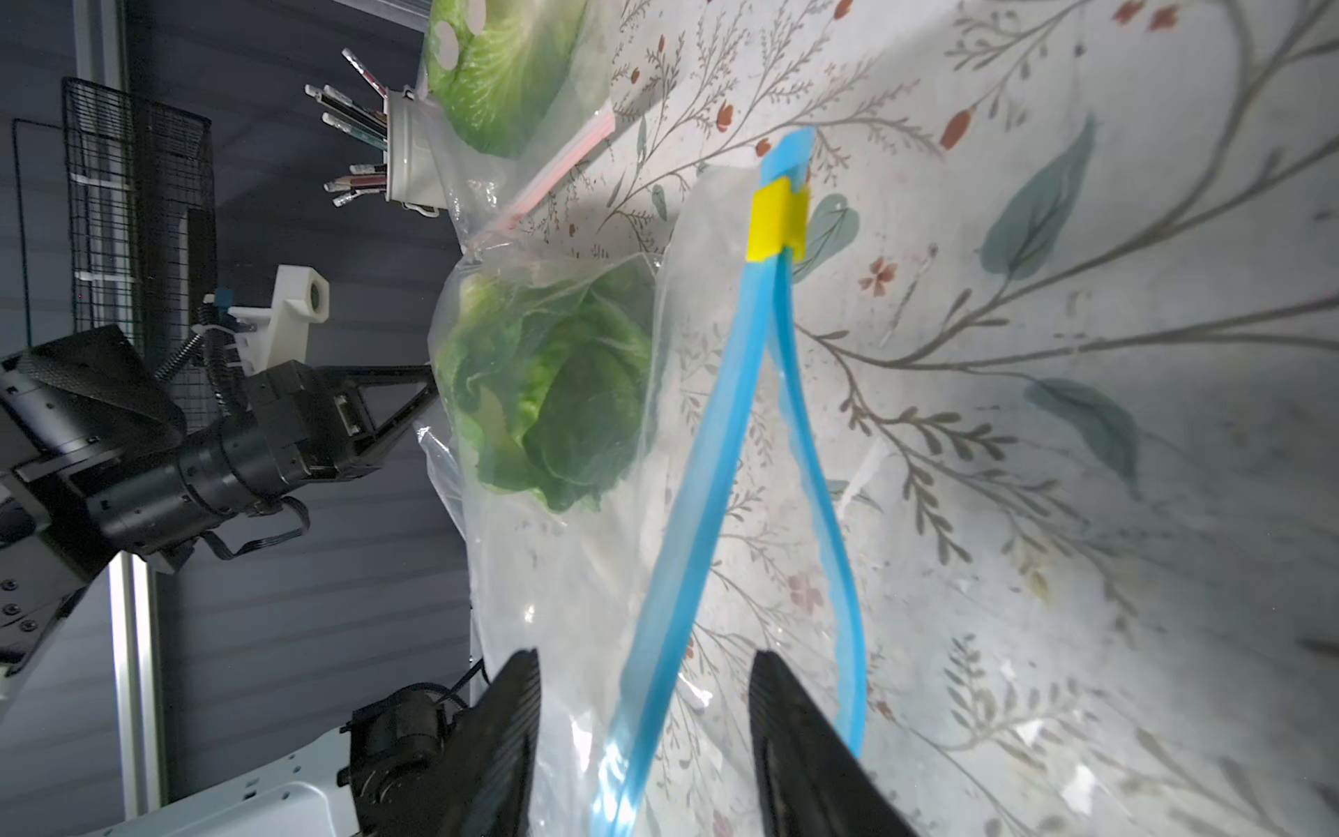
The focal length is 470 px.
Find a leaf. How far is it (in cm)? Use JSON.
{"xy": [1025, 234], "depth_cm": 10.9}
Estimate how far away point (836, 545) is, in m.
0.149
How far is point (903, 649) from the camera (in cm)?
13.6
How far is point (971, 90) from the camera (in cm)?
11.8
